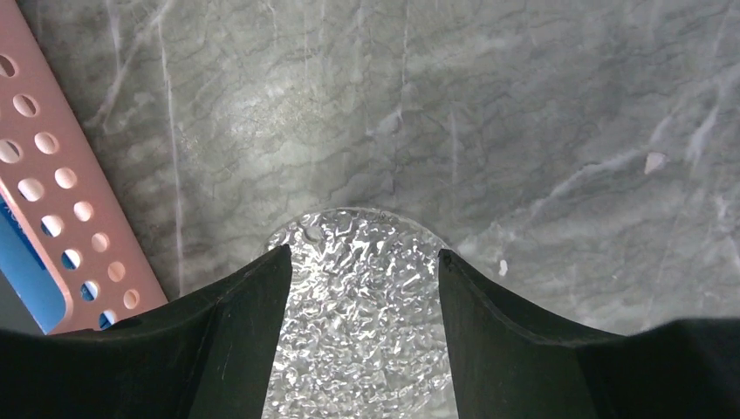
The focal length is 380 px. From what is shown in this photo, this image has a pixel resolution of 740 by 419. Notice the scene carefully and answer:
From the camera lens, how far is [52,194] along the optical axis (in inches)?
5.68

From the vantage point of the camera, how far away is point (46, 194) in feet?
0.47

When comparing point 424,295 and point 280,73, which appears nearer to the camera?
point 280,73

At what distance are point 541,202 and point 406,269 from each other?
6.7 centimetres

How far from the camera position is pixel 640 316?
0.18 meters

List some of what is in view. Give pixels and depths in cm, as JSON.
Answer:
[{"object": "pink basket", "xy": [61, 200], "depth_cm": 14.7}, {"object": "toothpaste", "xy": [30, 279], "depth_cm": 16.2}]

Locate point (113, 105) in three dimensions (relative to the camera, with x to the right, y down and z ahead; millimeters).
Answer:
(-115, -45, 164)

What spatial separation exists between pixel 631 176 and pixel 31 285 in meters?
0.26

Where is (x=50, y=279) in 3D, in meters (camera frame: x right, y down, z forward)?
(-0.144, 0.032, 0.165)

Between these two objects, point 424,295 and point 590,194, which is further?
point 424,295

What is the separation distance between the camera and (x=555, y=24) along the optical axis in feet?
0.45

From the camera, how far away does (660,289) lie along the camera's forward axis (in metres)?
0.17

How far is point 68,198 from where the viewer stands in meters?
0.15

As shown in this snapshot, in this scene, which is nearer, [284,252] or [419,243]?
[284,252]

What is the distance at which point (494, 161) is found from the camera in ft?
0.52

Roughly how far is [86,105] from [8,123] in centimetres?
3.4

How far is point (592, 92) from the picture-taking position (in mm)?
145

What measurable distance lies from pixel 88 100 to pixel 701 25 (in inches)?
9.65
